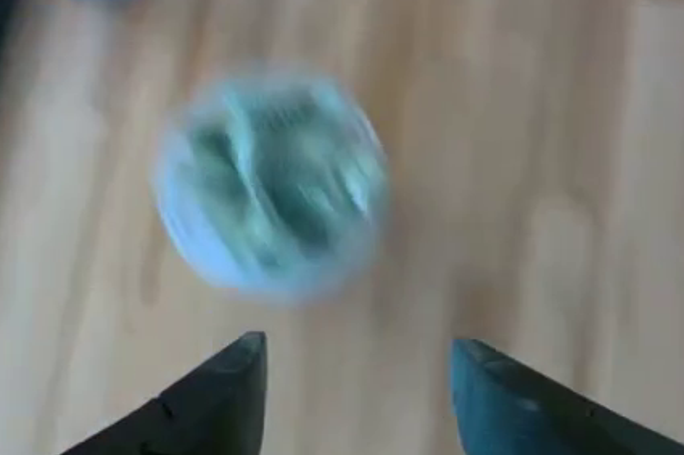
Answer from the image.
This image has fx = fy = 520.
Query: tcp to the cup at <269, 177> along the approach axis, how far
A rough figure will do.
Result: 14 cm
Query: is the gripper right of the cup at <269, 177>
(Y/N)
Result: Y
